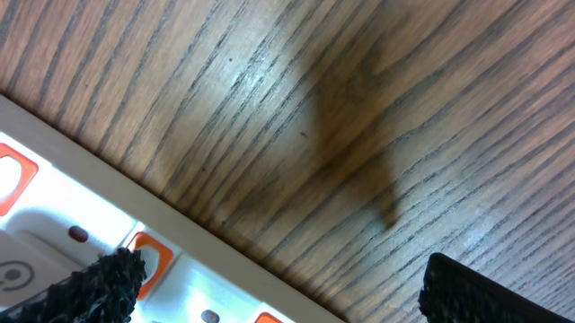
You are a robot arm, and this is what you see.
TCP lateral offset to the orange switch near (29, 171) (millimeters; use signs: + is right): -86
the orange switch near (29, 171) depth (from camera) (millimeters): 97
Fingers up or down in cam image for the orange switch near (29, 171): up
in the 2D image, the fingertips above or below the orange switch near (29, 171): below
